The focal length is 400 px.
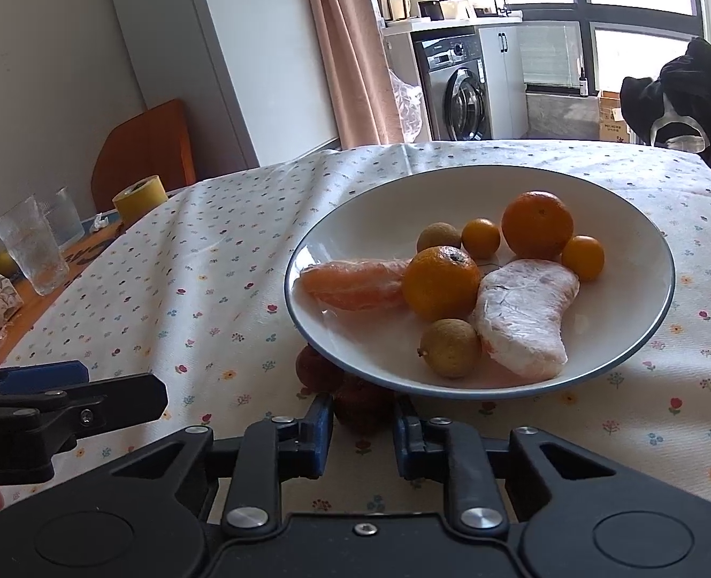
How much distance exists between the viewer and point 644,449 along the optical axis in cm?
11.8

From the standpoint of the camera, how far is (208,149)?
3.473ft

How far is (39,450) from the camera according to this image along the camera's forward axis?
7.9 cm

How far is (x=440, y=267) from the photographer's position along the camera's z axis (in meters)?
0.18

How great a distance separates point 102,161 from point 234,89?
22.43 inches

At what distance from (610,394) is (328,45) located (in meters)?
1.20

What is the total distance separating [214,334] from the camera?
247 mm

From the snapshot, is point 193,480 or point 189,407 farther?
point 189,407

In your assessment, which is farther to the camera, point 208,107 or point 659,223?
point 208,107

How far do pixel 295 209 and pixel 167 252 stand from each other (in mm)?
133

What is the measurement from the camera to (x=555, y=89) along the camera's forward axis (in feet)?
7.23

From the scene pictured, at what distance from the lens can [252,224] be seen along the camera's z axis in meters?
0.38

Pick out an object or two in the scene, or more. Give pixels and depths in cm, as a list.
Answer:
- flowered tablecloth (193, 284): 29.3 cm
- white plate (637, 339): 11.8 cm
- dark red lychee (361, 402): 14.2 cm

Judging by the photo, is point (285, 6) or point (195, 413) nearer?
point (195, 413)

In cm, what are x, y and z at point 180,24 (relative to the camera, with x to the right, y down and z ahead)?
(-47.5, -71.9, 82.7)

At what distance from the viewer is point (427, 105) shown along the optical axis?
1.49 meters

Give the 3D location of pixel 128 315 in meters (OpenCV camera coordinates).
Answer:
(-0.190, 0.020, 0.295)

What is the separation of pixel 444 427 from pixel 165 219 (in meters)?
0.47
